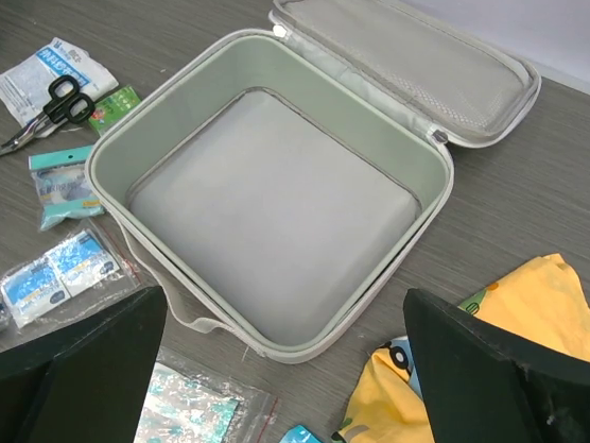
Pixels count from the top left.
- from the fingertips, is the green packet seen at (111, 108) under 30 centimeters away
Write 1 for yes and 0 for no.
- 0
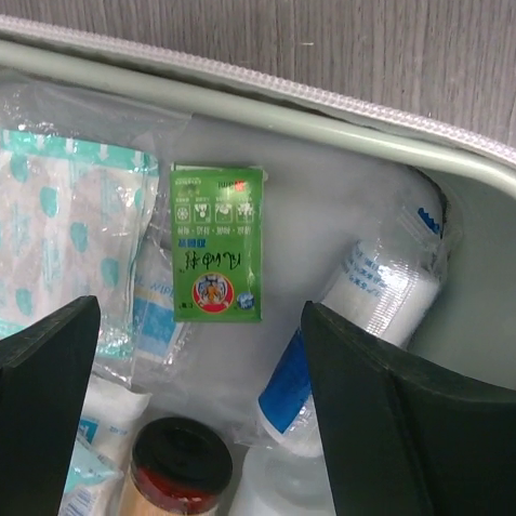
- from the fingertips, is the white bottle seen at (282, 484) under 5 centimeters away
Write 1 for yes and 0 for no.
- 0
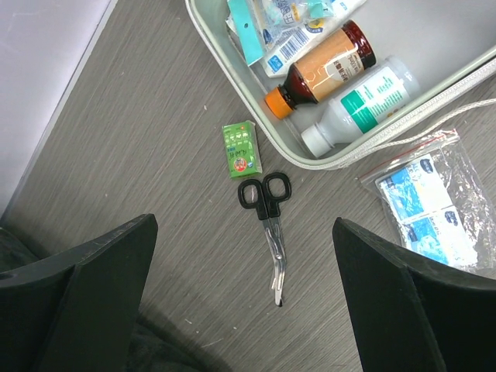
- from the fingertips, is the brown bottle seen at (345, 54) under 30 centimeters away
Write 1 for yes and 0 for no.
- 1
